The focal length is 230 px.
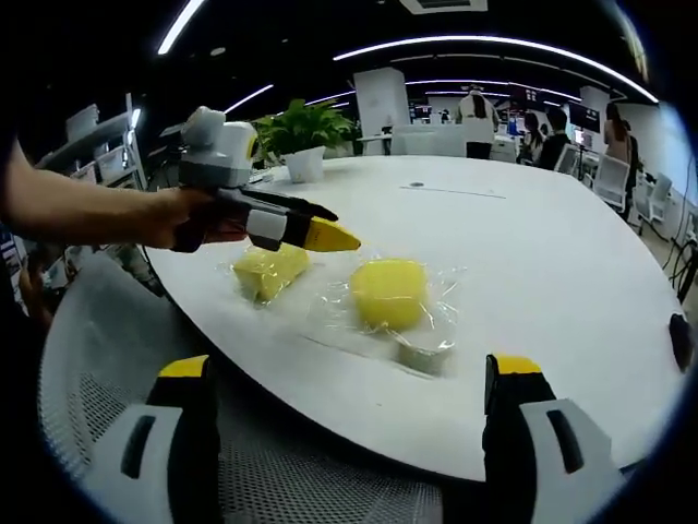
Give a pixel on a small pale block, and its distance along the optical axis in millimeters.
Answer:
(423, 353), 185 millimeters

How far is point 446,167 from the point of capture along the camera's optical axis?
75.9cm

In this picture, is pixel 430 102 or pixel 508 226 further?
pixel 430 102

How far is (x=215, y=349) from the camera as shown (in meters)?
0.226

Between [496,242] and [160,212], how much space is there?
43.1cm

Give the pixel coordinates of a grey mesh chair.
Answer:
[87,371]

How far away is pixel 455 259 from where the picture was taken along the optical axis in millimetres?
292

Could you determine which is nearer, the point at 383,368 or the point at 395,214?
the point at 383,368

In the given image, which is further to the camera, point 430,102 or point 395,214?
point 430,102

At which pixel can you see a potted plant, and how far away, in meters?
[300, 131], 0.681 meters

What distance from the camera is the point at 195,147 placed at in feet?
0.493

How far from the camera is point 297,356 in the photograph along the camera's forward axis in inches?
8.01

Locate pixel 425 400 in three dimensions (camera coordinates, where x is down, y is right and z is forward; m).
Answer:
(0.109, 0.059, 0.147)

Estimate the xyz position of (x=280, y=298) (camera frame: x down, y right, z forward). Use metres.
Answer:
(0.050, -0.088, 0.281)

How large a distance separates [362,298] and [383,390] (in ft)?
0.293

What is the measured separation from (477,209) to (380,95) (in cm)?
522.8

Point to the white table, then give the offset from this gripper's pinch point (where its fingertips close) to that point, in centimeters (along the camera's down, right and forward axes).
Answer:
[545,251], offset (-6.8, 29.6, 13.6)

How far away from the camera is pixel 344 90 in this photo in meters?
4.612

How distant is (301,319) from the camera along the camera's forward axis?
0.246 m

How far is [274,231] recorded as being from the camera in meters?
0.169

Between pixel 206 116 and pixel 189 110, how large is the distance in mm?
5910
